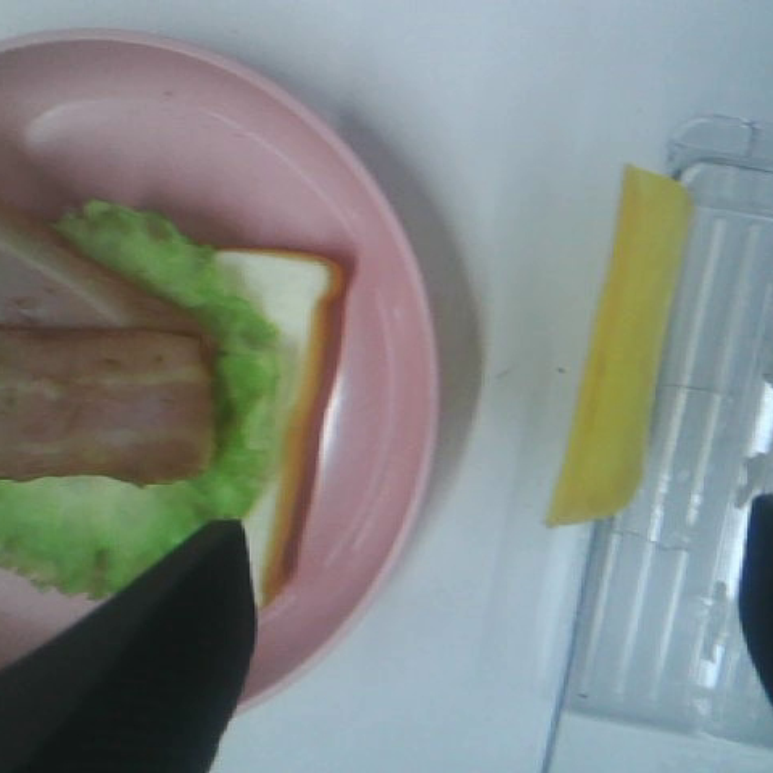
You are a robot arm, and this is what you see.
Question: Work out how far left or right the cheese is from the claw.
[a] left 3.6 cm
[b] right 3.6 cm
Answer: [b]

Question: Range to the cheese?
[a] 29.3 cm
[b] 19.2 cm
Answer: [b]

